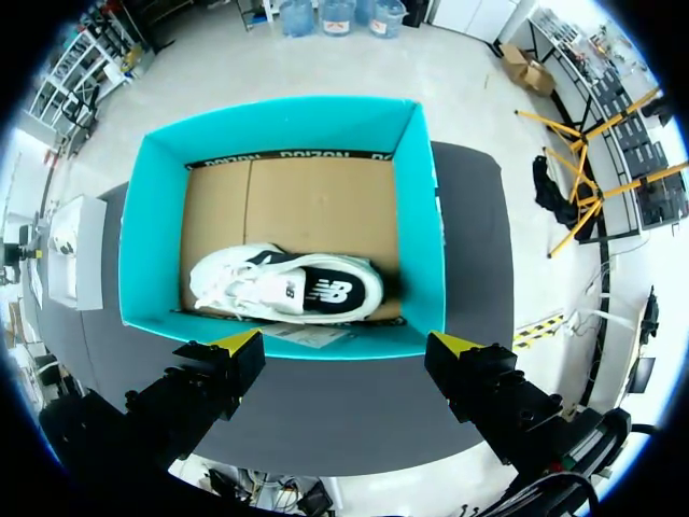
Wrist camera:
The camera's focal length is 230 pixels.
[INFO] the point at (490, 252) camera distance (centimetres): 36.8
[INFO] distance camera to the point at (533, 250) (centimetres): 116.8
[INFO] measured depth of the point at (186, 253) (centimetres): 34.4
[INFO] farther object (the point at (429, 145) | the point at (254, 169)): point at (254, 169)
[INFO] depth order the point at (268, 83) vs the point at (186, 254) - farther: point at (268, 83)
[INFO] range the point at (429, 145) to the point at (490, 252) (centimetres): 26.2
